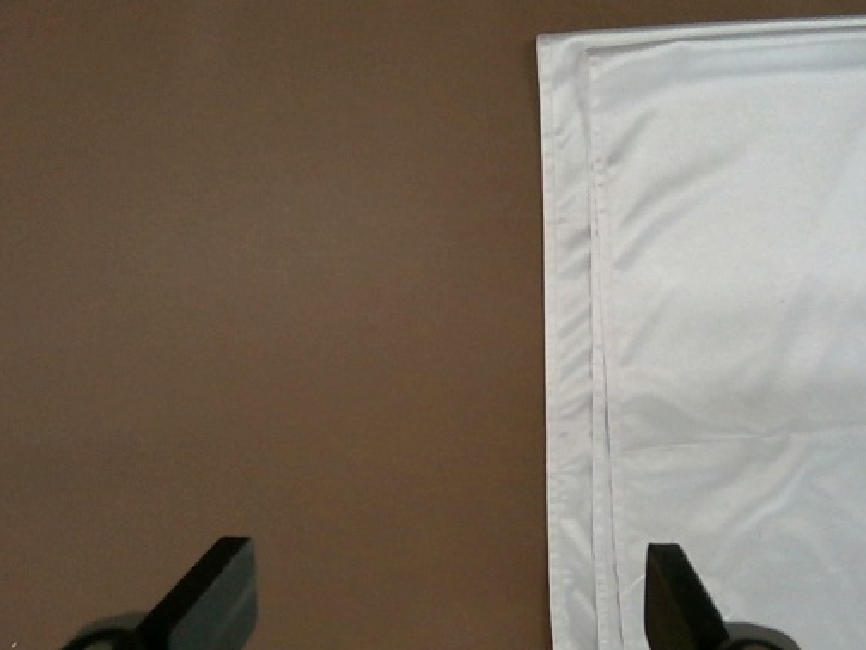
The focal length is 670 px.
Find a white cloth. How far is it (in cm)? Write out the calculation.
Position in the image: (791, 207)
Edges: (787, 23), (787, 631)
Size in pixels = 631 - 23 = 608 px
Real size: about 54.9 cm
Depth = focal length * real size / size in pixels = 670 * 54.9 / 608 = 60.5 cm
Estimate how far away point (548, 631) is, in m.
0.623
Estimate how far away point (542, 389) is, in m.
0.606
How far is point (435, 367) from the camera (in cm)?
60.6
